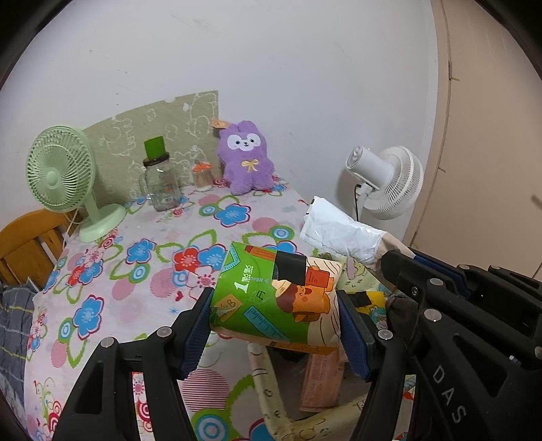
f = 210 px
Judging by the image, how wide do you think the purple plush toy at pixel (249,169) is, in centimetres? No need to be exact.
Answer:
12 centimetres.
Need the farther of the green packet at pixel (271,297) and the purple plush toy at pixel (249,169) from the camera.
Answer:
The purple plush toy.
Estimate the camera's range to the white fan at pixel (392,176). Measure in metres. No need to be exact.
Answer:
0.60 metres.
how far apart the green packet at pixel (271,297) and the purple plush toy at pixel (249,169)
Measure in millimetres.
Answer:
459 millimetres.
